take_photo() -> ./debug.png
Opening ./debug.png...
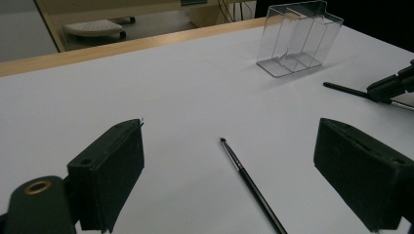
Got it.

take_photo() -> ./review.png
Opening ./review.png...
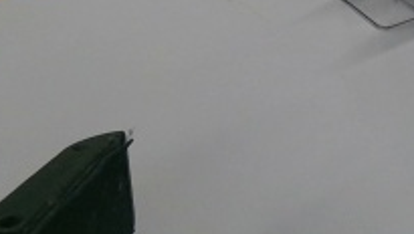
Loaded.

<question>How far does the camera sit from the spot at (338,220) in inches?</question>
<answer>8.3</answer>
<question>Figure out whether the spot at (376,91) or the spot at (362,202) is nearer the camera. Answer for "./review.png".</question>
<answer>spot at (362,202)</answer>
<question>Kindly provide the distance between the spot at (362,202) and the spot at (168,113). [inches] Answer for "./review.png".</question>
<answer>4.9</answer>
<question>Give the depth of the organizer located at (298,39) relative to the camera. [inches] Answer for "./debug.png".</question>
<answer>12.8</answer>
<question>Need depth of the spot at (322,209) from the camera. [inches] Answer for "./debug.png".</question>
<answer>7.9</answer>
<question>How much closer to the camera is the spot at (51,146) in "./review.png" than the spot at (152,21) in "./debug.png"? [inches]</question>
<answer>69.8</answer>
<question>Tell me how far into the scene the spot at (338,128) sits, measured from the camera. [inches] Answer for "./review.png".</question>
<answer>9.9</answer>
